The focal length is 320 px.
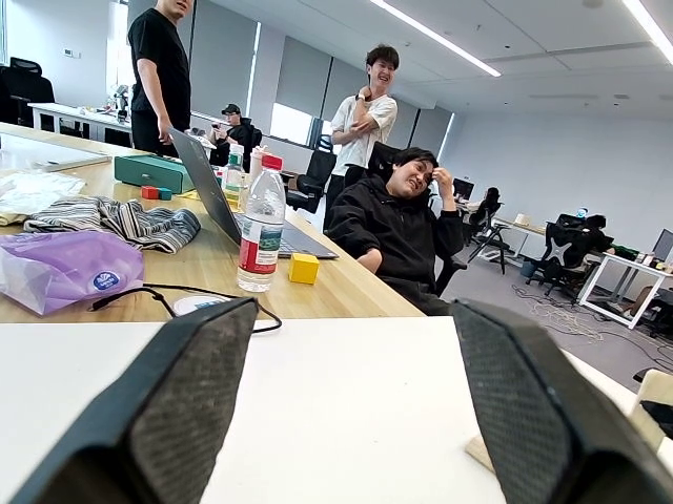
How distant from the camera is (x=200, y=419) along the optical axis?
68 mm

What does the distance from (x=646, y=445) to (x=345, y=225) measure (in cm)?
113.4

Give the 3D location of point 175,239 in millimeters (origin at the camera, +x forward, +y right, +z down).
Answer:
(639, -346, -76)

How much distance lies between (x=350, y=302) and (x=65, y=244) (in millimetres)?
427

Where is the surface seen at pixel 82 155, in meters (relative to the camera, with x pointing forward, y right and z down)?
(1.123, -0.936, -0.430)

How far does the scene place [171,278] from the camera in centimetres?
52.4

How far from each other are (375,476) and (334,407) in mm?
77

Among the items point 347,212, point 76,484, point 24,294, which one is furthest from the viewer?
point 347,212

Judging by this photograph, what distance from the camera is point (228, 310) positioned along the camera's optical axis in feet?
0.267

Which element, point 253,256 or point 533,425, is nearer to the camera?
point 533,425

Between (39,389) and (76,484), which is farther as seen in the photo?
(39,389)

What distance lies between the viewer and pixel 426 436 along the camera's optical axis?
330 mm

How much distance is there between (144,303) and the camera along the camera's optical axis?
432mm

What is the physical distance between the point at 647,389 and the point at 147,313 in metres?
0.531

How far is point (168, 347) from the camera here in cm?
6.5

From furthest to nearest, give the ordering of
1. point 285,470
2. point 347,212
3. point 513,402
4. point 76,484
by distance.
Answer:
1. point 347,212
2. point 285,470
3. point 513,402
4. point 76,484

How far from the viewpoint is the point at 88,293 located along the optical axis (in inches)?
14.86

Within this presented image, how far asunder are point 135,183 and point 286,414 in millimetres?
1012

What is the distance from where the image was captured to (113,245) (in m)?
0.422

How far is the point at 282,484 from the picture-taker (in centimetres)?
24.4

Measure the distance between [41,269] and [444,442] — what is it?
1.556ft

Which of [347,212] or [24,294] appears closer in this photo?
[24,294]

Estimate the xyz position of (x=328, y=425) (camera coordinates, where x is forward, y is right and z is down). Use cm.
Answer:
(30.8, -1.9, 14.3)
